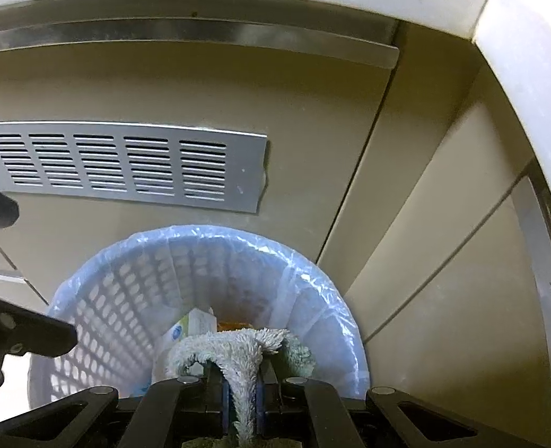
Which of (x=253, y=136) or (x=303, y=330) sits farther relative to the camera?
(x=303, y=330)

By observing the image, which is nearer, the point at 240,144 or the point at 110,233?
the point at 240,144

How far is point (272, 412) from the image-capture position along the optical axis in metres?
0.087

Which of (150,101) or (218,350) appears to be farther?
(150,101)

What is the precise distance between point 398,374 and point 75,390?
0.802 ft

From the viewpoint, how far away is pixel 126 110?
220 millimetres

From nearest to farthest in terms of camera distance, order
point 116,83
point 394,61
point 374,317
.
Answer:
1. point 394,61
2. point 116,83
3. point 374,317

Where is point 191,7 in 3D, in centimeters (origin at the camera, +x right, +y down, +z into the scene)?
(-3.7, -10.4, 16.5)

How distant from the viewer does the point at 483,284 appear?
0.163 metres

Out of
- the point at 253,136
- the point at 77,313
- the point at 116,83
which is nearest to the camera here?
the point at 116,83

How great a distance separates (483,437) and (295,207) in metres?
0.237

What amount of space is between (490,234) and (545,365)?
0.069 meters

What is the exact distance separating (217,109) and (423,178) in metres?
0.137

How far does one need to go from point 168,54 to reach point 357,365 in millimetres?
233

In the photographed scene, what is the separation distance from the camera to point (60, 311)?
0.846ft

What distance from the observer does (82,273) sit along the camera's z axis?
27.8 centimetres

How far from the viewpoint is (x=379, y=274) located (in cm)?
30.9

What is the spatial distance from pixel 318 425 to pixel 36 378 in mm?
245

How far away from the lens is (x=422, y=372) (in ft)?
0.675

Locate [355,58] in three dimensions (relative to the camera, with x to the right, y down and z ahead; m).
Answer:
(0.041, -0.083, 0.184)

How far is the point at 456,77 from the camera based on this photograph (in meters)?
0.187

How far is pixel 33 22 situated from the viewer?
163 millimetres

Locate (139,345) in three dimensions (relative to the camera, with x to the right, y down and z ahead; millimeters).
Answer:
(-134, 119, 364)
